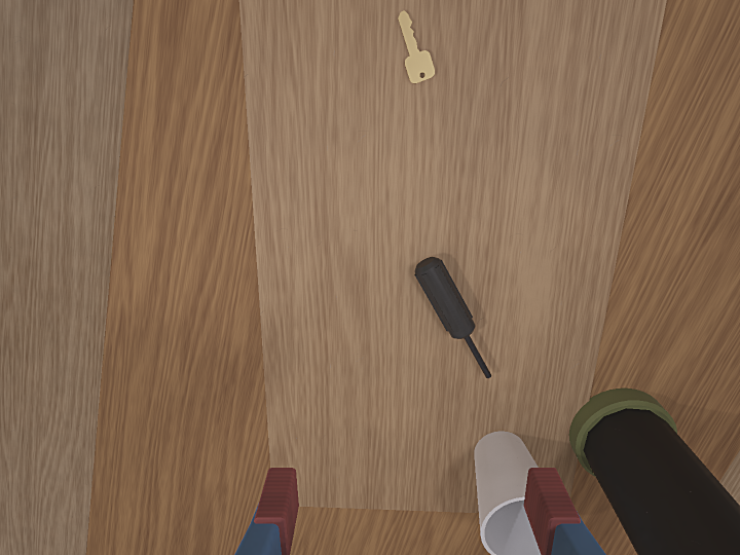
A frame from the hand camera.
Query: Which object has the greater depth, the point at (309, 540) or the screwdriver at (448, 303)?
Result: the point at (309, 540)
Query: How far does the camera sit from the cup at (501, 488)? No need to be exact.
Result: ~39 cm
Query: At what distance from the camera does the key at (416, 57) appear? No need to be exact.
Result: ~35 cm
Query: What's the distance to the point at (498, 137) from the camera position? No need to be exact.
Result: ~37 cm
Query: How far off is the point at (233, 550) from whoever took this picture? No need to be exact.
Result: ~53 cm
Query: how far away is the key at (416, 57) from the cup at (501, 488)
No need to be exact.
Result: ~34 cm
